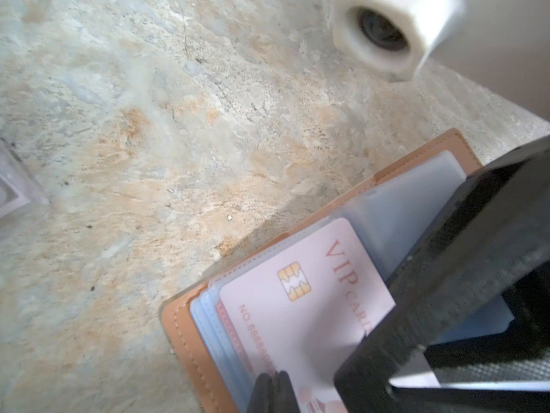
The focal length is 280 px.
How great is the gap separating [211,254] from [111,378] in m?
0.048

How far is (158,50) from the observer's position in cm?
12.8

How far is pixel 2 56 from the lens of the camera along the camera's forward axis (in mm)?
103

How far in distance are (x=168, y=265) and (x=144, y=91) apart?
0.230 ft

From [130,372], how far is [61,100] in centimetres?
9.5

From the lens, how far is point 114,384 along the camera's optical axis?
0.270 feet

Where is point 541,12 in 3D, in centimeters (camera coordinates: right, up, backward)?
(6.5, 4.4, -7.1)

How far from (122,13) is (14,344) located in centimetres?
12.8

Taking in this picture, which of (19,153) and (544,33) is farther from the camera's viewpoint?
(19,153)

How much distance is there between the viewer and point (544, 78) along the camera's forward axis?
0.082 meters

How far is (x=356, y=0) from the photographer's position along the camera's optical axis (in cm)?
7.8

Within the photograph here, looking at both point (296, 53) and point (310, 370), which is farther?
point (296, 53)

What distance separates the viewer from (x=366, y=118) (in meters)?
0.152

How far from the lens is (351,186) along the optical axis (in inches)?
5.35

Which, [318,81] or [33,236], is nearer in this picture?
[33,236]

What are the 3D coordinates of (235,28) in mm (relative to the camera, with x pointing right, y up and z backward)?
(-20, 84, -145)

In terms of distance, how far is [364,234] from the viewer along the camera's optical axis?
11.8 cm

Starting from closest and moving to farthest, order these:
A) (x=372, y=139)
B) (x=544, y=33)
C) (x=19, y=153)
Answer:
1. (x=544, y=33)
2. (x=19, y=153)
3. (x=372, y=139)

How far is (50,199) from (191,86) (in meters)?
0.070

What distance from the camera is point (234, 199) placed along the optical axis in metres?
0.116

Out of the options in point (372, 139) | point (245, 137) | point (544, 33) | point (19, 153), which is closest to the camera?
point (544, 33)

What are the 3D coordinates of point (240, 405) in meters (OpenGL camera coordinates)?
(-0.012, -0.063, -0.089)

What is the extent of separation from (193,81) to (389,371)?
5.05 inches
